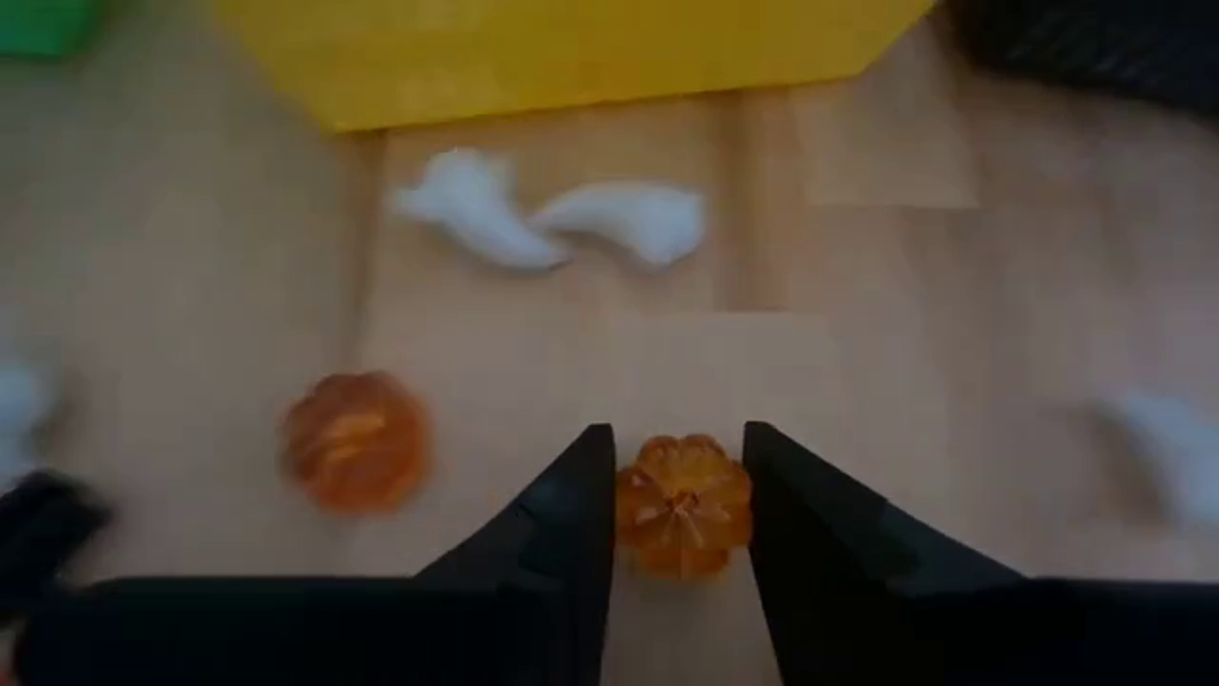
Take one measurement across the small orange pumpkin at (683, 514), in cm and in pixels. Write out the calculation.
Actual size ≈ 2.2 cm
Edge pixels: (683, 437), (683, 578)
Size in the image = 578 - 437 = 141 px
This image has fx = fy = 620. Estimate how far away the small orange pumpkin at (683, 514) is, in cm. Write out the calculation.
Depth = focal length × actual size / size in the image = 620 × 2.2 / 141 = 9.7 cm
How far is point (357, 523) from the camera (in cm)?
10.4
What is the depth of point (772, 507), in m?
0.086
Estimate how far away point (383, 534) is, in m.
0.104
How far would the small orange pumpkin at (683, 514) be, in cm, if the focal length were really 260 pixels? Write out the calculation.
Depth = focal length × actual size / size in the image = 260 × 2.2 / 141 = 4.1 cm
